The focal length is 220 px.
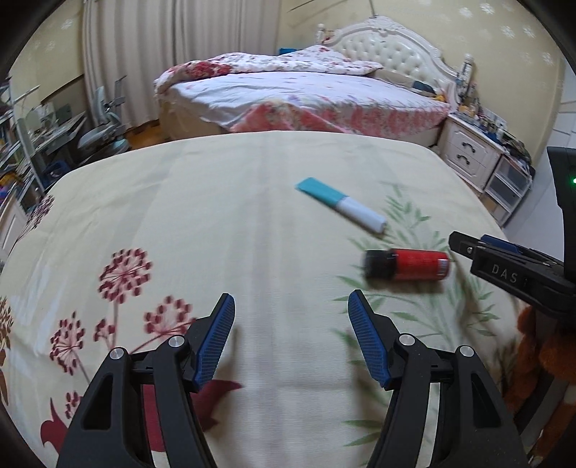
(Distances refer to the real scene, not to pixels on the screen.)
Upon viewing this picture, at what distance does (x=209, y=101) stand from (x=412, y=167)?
657mm

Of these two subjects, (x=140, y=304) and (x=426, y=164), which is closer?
(x=140, y=304)

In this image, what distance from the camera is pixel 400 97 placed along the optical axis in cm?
91.1

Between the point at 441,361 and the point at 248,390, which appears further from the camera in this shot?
the point at 248,390

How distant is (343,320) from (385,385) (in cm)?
7.1

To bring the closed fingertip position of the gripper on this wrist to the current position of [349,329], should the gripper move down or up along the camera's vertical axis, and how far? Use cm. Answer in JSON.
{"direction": "down", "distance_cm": 2.0}

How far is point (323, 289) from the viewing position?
0.479 ft

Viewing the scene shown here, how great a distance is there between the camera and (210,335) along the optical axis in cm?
8.1

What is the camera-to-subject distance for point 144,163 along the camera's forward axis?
0.822ft

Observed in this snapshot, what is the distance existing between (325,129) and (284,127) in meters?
0.16

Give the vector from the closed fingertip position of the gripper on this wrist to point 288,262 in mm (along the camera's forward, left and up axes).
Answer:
(29, 2, 20)

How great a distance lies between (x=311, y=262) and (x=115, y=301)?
15.5 cm

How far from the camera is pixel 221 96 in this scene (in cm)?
58.4

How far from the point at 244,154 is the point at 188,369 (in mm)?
252

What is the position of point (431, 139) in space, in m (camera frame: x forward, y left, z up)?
(1.250, -1.023, 0.752)

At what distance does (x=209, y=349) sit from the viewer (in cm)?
7.6

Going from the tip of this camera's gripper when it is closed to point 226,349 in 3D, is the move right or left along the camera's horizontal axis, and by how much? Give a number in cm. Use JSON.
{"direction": "left", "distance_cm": 3.8}

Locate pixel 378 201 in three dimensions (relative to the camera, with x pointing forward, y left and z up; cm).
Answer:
(21.2, -8.9, 4.1)

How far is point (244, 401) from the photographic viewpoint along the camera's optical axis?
0.313 ft

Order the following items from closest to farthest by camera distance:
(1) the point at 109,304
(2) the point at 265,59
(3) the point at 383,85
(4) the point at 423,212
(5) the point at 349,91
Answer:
(1) the point at 109,304, (4) the point at 423,212, (5) the point at 349,91, (3) the point at 383,85, (2) the point at 265,59

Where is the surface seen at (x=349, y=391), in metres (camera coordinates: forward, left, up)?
(0.102, -0.033, -0.085)

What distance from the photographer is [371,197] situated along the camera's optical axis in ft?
0.71

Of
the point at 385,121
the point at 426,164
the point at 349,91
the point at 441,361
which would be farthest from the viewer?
the point at 385,121

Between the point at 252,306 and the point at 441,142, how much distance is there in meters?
1.89

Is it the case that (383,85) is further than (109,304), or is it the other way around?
(383,85)

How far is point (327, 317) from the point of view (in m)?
0.13

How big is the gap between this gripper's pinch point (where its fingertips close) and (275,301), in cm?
1.3
